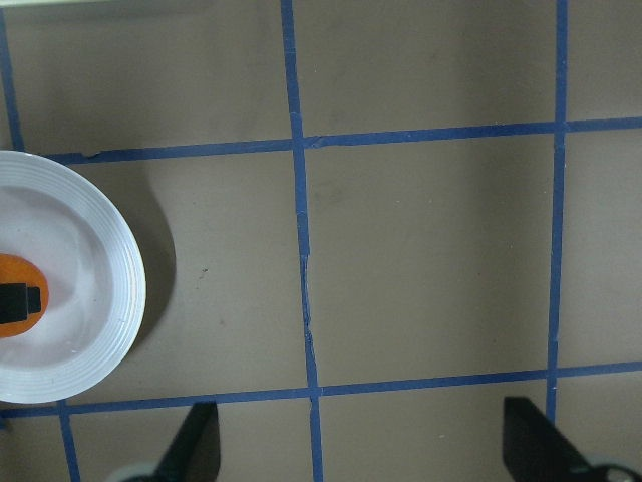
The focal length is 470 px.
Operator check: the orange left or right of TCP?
left

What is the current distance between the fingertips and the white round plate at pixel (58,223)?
around 36.2 centimeters

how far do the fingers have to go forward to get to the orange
around 24.1 centimeters

